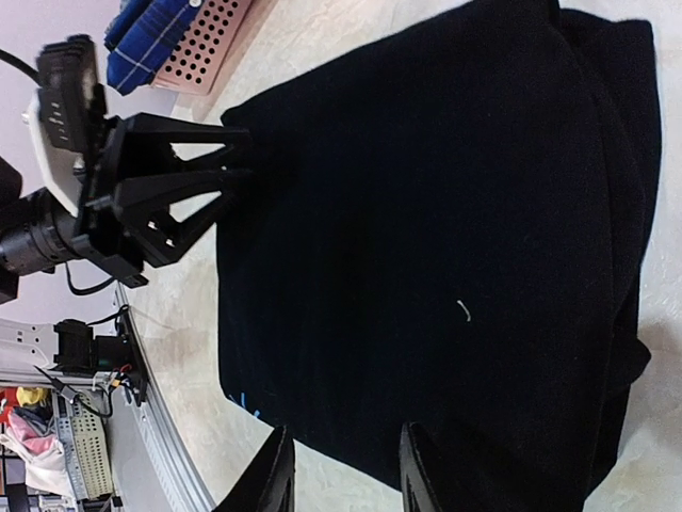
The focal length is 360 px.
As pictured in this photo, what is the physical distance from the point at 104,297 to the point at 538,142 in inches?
33.10

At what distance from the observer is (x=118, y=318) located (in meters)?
0.59

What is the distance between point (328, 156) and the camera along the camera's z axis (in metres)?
0.19

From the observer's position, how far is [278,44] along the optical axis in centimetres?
33.4

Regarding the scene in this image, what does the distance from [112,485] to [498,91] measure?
44.35 inches

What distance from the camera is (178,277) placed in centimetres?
41.5

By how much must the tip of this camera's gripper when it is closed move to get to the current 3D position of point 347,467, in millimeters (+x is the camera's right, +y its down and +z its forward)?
(2, 79, 106)

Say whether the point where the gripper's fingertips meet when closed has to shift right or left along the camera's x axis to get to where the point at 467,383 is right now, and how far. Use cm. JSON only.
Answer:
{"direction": "right", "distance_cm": 4.9}

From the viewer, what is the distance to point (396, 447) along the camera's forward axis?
0.15m

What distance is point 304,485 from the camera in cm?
22.3

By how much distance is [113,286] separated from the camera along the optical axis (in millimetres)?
693

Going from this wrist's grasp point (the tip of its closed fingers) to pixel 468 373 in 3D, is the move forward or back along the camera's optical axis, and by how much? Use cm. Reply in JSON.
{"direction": "forward", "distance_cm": 4.2}

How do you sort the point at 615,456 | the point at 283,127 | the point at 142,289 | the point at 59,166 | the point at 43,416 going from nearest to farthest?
the point at 615,456, the point at 59,166, the point at 283,127, the point at 142,289, the point at 43,416

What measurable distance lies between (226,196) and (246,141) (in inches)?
1.51

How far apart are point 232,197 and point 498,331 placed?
0.16 m

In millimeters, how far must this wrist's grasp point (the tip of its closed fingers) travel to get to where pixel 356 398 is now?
74

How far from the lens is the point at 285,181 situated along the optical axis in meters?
0.21

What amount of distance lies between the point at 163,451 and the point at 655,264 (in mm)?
552

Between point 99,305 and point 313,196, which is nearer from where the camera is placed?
point 313,196

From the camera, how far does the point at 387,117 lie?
0.561 ft

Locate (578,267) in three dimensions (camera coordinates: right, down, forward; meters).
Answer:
(0.083, 0.004, 0.110)

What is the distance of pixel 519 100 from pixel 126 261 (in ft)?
0.70

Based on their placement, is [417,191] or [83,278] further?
[83,278]

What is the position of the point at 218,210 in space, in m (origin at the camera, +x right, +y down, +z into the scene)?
(-0.073, -0.026, 0.205)

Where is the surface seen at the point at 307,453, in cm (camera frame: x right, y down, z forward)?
(-2.4, 13.7, 22.5)

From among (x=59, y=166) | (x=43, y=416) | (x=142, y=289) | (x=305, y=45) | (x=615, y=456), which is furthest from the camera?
(x=43, y=416)

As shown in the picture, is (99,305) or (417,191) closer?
(417,191)
